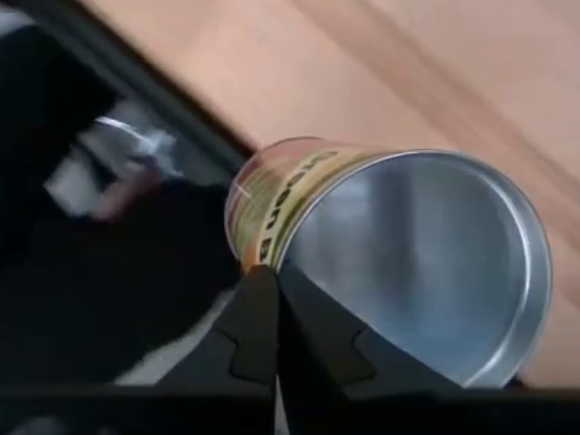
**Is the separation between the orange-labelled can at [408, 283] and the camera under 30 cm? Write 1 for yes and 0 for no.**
1

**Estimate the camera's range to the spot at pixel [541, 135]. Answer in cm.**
23.3 cm

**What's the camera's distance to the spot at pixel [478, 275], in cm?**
13.2 cm

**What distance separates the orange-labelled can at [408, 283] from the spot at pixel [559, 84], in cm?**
14.9 cm

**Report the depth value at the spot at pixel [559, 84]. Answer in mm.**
224 mm

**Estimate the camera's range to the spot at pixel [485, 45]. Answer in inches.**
8.8 in

